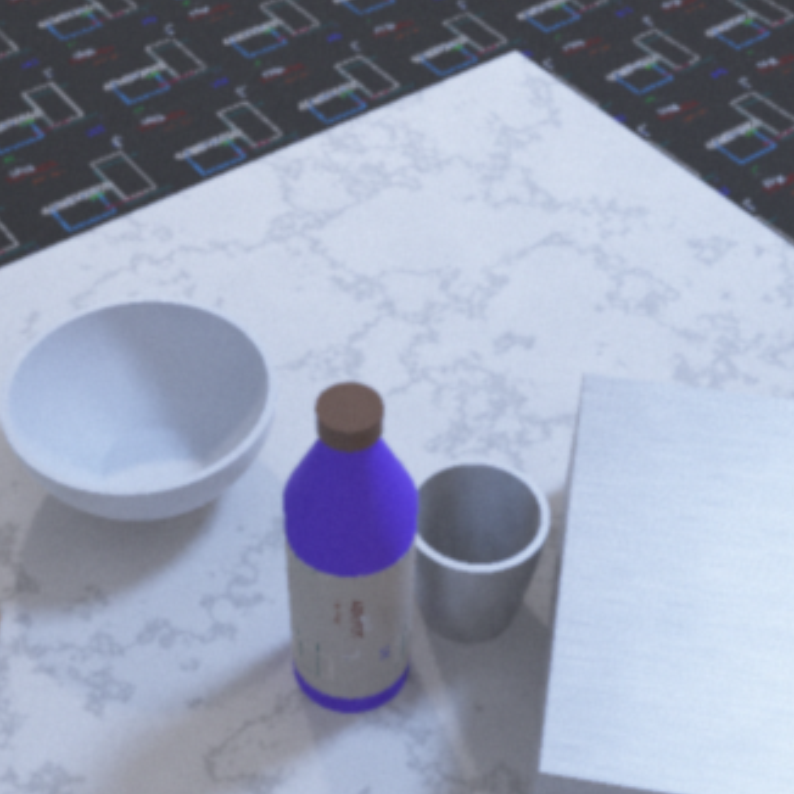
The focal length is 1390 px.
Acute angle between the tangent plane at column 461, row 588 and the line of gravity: 5°
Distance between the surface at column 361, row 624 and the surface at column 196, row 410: 23.8 cm
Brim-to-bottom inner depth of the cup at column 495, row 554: 7.7 cm
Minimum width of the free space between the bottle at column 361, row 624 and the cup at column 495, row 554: 0.7 cm
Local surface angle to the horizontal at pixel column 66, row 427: 45°
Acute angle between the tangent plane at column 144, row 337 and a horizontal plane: 66°
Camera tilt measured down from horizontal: 46°
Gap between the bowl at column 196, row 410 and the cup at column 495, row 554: 9.4 cm
